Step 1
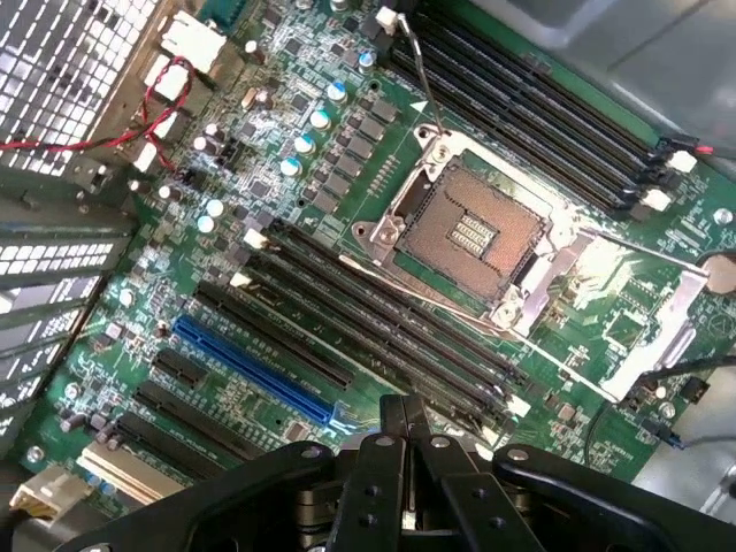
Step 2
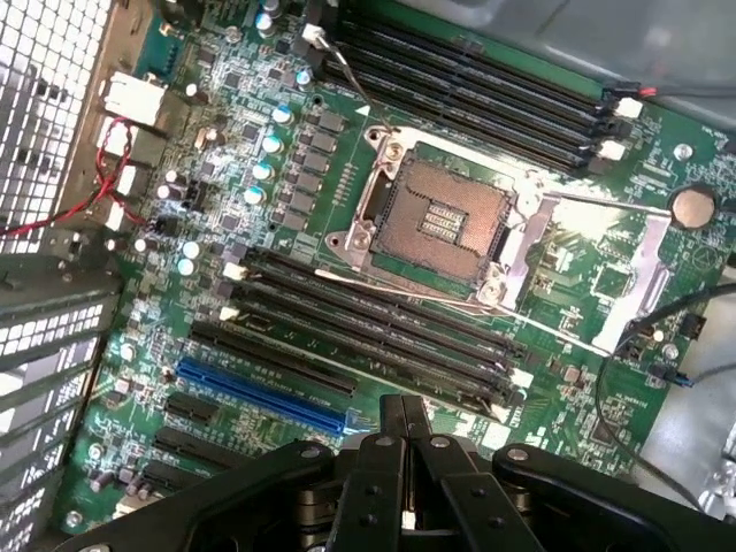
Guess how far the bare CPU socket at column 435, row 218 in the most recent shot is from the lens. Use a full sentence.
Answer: Along the camera's viewing axis, the bare CPU socket at column 435, row 218 in the most recent shot is 22.7cm out.
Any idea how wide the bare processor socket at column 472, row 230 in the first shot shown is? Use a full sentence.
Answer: To fit around the bare processor socket at column 472, row 230 in the first shot shown, the fingers should spread 5.7cm.
